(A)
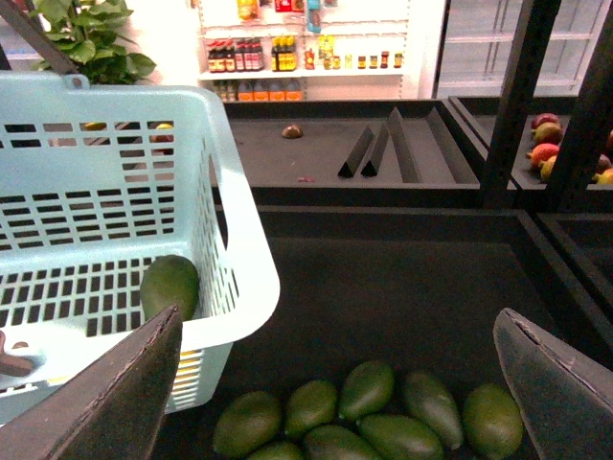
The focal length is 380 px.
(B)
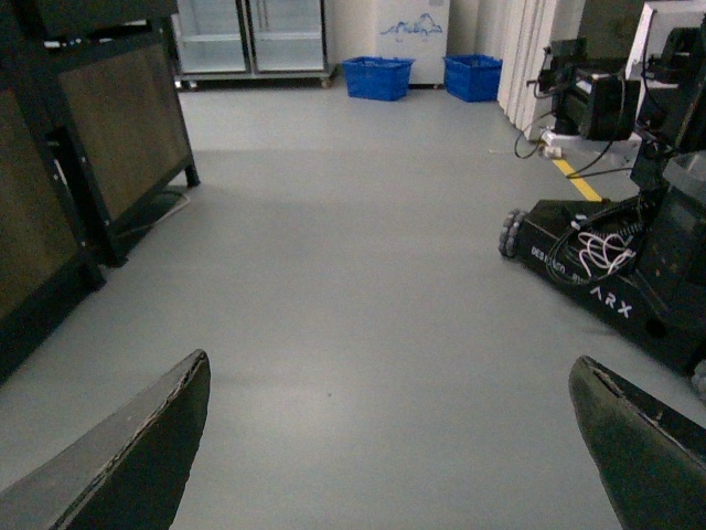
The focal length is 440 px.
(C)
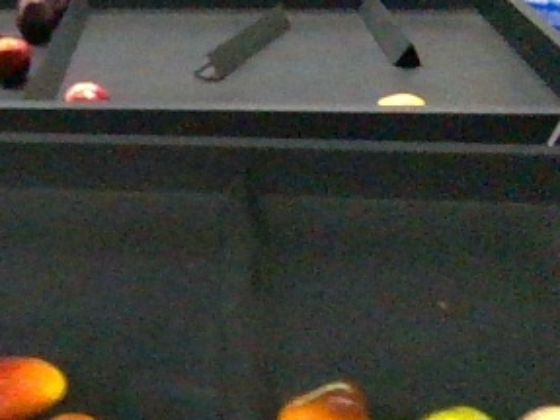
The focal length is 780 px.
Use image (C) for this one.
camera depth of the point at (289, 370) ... 0.715 meters
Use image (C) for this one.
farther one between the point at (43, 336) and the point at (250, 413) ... The point at (43, 336)
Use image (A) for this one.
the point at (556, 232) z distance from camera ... 0.721 meters
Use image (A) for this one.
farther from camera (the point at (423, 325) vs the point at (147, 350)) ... The point at (423, 325)
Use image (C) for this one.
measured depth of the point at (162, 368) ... 0.698 meters
